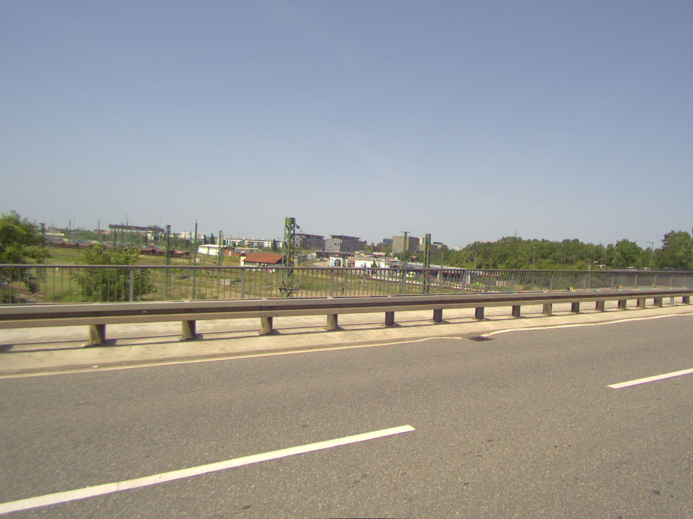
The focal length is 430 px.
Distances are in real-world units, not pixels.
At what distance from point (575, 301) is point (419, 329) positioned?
6.55m

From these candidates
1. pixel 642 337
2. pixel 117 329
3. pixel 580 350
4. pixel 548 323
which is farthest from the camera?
pixel 548 323

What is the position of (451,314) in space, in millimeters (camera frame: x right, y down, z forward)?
(2525, 1268, 10099)

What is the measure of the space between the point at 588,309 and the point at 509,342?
5.85m

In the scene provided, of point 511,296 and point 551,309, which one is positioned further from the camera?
point 551,309

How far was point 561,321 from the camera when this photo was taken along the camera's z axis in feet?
34.0

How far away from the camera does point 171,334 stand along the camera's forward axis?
7.31 meters

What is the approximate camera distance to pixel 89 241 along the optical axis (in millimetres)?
21468

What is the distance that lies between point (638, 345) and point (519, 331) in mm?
2160

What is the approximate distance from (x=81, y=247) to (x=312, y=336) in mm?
18992

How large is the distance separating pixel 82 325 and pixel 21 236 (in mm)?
33460

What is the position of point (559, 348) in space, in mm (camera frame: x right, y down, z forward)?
(3694, 1482, 7207)

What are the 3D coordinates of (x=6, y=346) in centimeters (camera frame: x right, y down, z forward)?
(-490, 120, 636)

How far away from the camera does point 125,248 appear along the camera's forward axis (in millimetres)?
22251

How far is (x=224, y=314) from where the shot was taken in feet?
24.0

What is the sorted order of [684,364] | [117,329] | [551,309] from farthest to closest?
[551,309]
[117,329]
[684,364]

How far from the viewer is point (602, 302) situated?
1365cm

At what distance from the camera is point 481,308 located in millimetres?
11133

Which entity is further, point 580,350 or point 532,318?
point 532,318

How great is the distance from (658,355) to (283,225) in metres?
17.3

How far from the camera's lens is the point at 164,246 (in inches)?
2483

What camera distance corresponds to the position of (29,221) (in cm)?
3326
